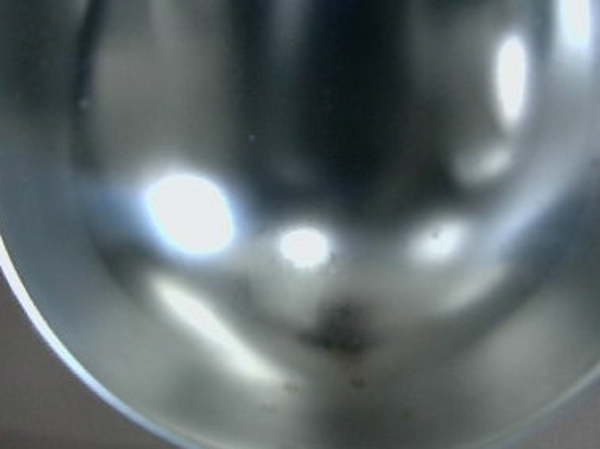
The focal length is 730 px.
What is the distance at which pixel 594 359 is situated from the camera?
0.125 meters

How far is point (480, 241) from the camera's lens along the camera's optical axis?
0.434ft

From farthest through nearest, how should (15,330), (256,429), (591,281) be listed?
(15,330)
(591,281)
(256,429)

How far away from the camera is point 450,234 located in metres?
0.132

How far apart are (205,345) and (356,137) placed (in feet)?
0.150

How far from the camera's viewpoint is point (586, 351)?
12.5 cm

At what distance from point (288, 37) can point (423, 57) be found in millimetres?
24

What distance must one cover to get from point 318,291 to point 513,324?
0.034 meters

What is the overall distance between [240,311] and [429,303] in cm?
3.3

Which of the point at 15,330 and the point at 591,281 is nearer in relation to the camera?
the point at 591,281

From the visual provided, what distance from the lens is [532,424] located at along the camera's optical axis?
116 millimetres

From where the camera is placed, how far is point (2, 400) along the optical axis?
213mm

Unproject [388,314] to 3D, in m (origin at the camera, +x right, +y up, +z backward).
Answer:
(0.015, -0.016, -0.128)

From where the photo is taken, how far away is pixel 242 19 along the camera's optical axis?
0.132m

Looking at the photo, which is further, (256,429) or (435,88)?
(435,88)

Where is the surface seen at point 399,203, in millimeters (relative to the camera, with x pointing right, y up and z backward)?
(18, 4, -133)

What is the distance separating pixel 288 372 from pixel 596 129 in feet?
0.230

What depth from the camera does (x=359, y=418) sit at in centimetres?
11.5

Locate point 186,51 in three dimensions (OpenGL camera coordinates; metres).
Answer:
(-0.020, 0.031, -0.132)

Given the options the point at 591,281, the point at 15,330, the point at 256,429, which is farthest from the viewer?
the point at 15,330

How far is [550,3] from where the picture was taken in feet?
0.436

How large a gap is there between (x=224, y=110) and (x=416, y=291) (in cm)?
4.7
